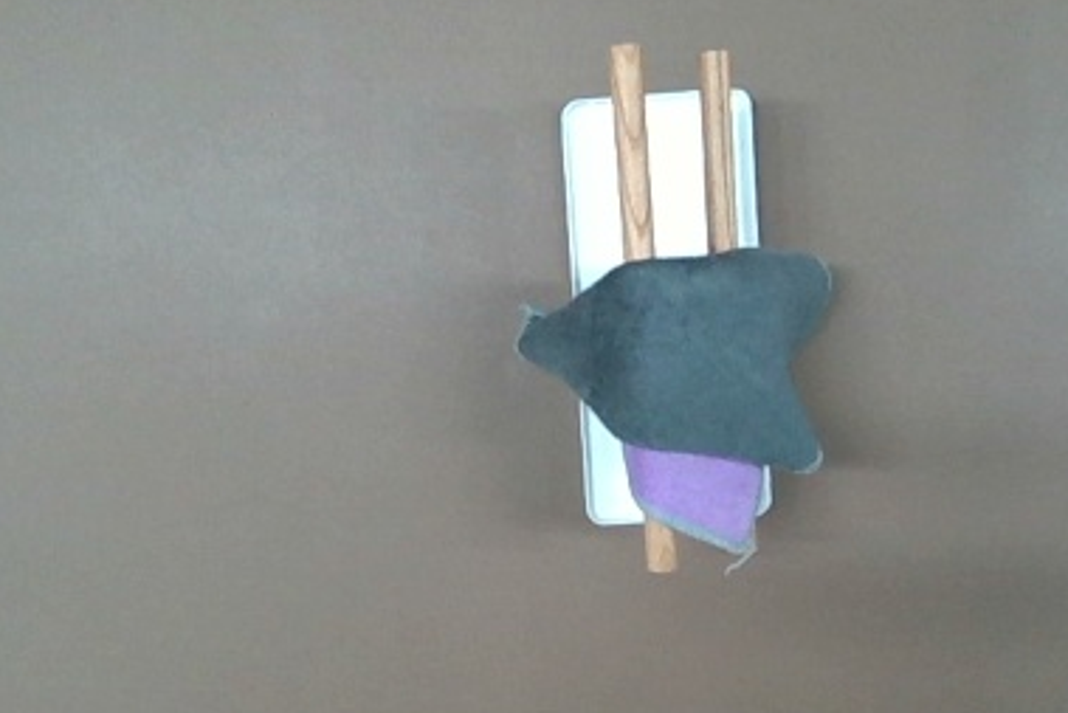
**Question:** Check whether the width of the grey towel at pixel column 677, row 348 is under 6.6 in.
**Answer:** yes

**Question:** From where this photo was taken, how far away is the grey towel at pixel column 677, row 348? Reply in plain English.
**Answer:** The grey towel at pixel column 677, row 348 sits about 19.2 in away.

